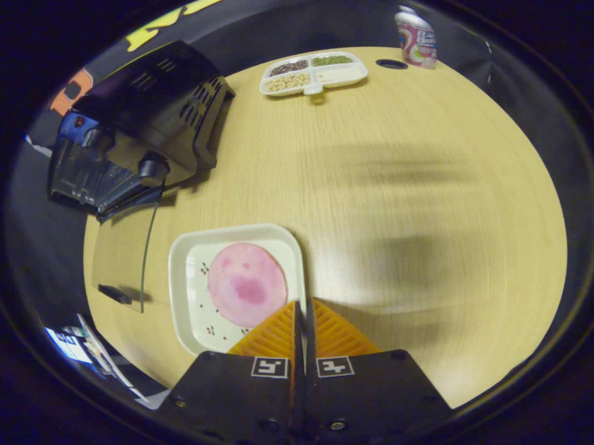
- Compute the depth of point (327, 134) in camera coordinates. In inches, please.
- About 7in
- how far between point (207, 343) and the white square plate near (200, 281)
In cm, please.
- About 8cm
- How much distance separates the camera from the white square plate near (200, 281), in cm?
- About 18cm
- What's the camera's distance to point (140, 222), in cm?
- About 24cm
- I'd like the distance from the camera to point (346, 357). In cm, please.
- About 6cm
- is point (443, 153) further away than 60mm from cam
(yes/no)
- Yes
